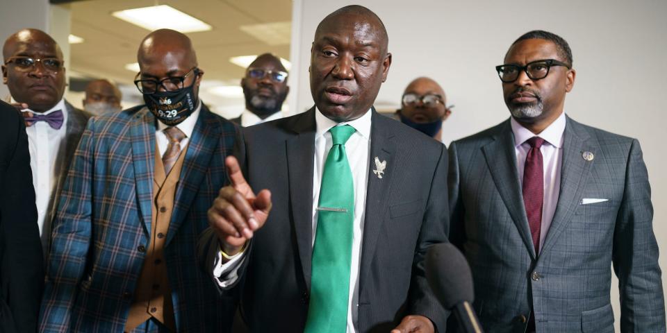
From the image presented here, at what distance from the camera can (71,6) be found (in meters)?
5.38

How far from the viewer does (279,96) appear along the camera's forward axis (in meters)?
3.58

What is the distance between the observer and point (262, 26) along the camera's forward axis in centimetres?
527

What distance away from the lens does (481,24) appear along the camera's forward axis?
3879 millimetres

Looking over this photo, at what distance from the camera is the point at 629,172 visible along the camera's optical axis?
191 centimetres

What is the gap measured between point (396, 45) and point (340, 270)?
301cm

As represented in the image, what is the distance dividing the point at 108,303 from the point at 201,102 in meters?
0.84

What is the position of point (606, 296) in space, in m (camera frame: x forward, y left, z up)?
(1.93, -0.98, -0.47)

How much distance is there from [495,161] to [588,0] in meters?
2.24

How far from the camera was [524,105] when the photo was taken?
1.97 metres

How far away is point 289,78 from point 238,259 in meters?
3.15

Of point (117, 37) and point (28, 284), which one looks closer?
point (28, 284)

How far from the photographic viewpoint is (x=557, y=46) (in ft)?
6.63

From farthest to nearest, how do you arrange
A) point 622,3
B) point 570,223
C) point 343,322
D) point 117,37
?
point 117,37 → point 622,3 → point 570,223 → point 343,322

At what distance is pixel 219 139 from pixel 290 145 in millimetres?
593

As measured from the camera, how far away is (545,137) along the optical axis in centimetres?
200

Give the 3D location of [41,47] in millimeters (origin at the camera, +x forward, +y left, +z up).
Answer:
(2527, 1373, 560)

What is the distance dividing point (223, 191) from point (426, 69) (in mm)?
3113

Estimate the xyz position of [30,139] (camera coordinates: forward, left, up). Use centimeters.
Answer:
(242, 137, 12)

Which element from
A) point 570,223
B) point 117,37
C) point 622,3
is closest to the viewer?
point 570,223

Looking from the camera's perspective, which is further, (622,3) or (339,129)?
(622,3)

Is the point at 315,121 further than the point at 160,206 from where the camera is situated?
No

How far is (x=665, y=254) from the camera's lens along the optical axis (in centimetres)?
342
